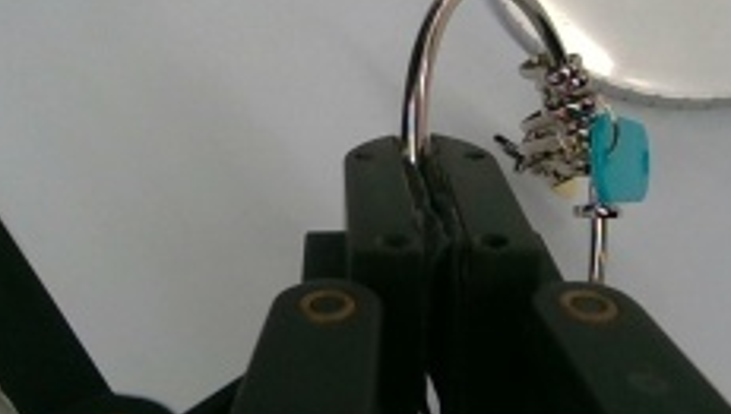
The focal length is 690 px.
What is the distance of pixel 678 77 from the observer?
25.7cm

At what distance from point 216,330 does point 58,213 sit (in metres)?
0.10

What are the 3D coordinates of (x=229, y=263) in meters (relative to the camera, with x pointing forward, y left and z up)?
(0.312, 0.061, -0.025)

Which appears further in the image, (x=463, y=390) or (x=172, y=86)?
(x=172, y=86)

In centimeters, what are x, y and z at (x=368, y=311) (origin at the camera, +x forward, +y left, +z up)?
(7.2, 0.0, -1.1)

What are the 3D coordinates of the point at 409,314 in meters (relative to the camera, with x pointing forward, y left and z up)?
(0.081, -0.005, -0.012)

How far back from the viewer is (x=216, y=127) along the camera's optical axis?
0.32 m

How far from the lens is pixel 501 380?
8.3 cm

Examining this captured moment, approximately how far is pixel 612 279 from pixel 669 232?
1.12 inches

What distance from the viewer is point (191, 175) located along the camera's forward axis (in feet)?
1.04

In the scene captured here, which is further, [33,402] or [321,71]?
[33,402]

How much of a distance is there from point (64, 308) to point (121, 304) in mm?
30

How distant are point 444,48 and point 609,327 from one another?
0.774 ft

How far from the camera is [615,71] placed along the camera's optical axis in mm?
263

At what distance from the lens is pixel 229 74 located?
315 millimetres

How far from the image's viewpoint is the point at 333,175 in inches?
11.88

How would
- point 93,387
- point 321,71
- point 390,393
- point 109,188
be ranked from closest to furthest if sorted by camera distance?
point 390,393 → point 321,71 → point 109,188 → point 93,387

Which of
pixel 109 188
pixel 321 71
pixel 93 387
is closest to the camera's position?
pixel 321 71

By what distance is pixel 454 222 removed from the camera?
0.290ft

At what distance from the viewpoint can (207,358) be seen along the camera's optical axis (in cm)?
31.3

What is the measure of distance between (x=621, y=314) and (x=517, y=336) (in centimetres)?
1.4

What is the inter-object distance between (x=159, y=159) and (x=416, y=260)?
0.867ft

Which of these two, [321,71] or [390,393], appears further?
[321,71]
